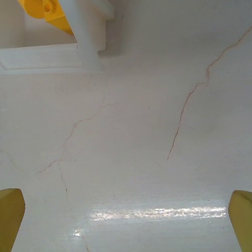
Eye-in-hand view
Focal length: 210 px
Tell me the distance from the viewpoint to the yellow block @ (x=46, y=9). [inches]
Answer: 6.6 in.
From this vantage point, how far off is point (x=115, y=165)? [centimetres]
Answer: Roughly 21.1 cm.
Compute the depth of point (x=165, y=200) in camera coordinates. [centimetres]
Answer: Estimated at 19.7 cm.
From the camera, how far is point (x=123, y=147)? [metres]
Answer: About 0.205 m from the camera.
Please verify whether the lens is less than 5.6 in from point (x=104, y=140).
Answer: no
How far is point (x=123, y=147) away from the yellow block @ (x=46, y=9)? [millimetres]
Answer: Straight line: 138 mm.
